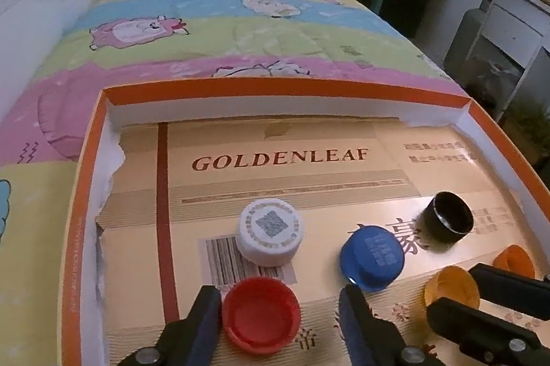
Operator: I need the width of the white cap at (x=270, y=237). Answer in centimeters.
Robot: 2.8 cm
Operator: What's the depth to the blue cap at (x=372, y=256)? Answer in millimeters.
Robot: 140 mm
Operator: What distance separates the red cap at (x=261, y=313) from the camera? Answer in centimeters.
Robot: 12.2 cm
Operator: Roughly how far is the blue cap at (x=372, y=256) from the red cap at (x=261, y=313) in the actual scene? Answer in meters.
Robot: 0.055 m
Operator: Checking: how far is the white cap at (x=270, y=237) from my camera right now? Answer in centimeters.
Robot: 13.6 cm
